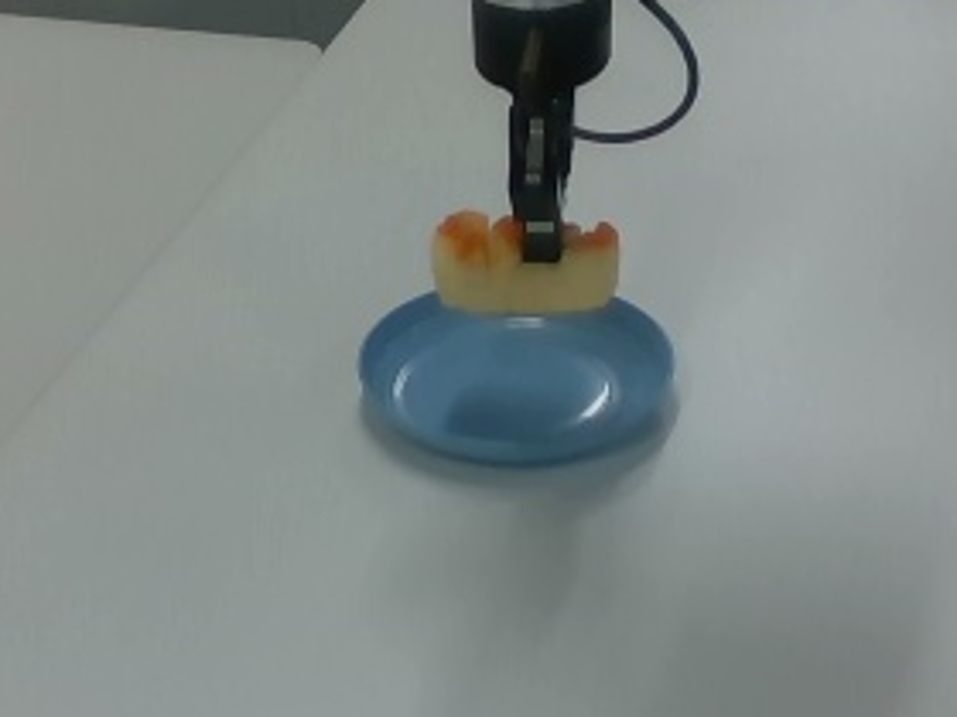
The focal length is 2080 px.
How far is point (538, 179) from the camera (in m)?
1.124
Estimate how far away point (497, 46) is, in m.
1.106
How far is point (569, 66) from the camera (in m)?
1.105
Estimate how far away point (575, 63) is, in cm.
110.5
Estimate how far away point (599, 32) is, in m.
1.104
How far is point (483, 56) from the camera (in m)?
1.120
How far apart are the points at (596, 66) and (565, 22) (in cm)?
3.9
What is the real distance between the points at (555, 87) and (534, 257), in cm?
13.0
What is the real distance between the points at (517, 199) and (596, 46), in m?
0.093
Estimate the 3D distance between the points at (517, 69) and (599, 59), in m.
0.046
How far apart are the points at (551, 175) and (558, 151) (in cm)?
3.9
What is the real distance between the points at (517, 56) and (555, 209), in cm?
9.4
